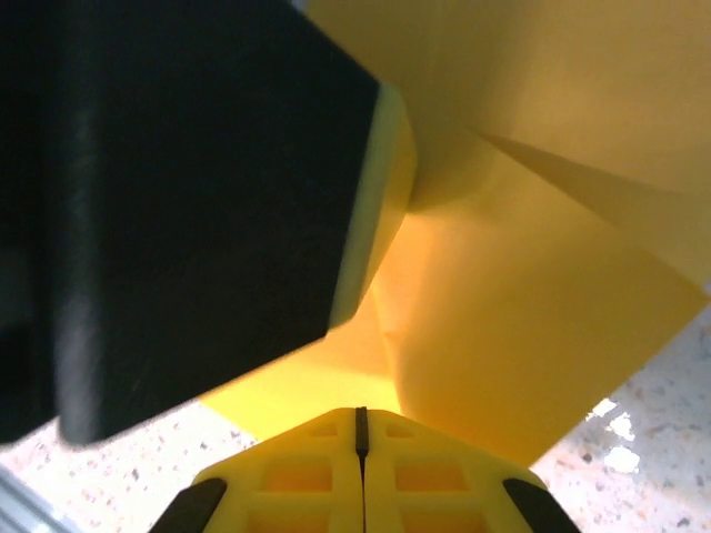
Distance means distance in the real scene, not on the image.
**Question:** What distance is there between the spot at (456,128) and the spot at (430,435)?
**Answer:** About 59 millimeters.

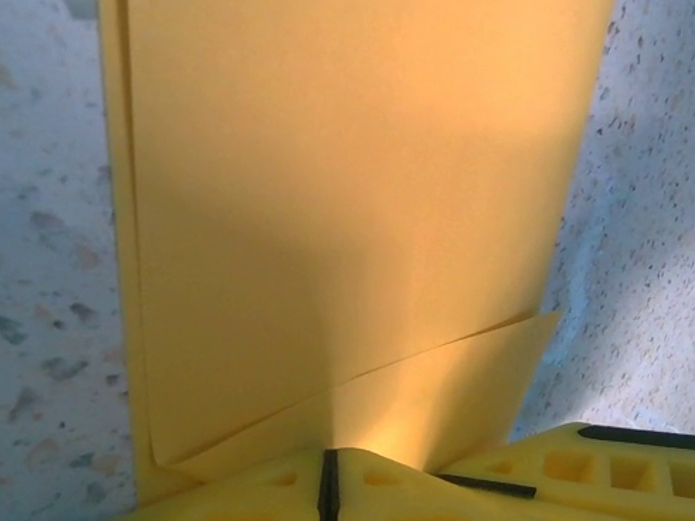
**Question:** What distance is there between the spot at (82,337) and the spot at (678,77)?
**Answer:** About 152 millimeters.

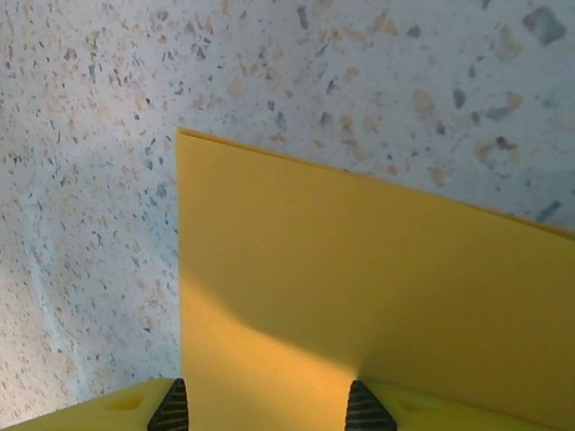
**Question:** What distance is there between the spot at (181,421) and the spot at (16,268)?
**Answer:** About 130 millimeters.

